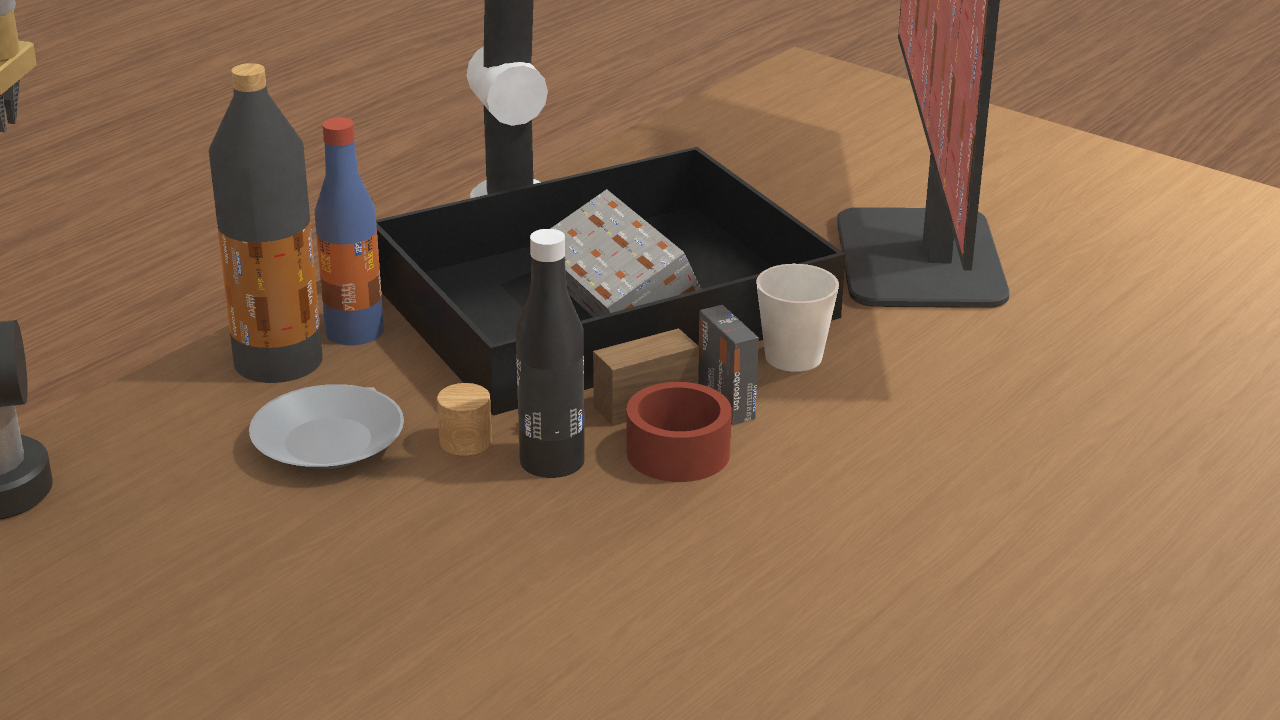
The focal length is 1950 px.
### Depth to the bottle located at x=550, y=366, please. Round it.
1.7 m.

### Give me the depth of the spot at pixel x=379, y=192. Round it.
3.9 m.

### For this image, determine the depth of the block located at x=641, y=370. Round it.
1.8 m.

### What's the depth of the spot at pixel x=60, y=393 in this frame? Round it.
3.2 m.

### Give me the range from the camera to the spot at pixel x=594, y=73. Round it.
4.4 m.

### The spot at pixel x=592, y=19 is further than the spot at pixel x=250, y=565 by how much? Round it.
3.1 m.

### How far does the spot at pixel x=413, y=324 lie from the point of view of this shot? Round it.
2.0 m.

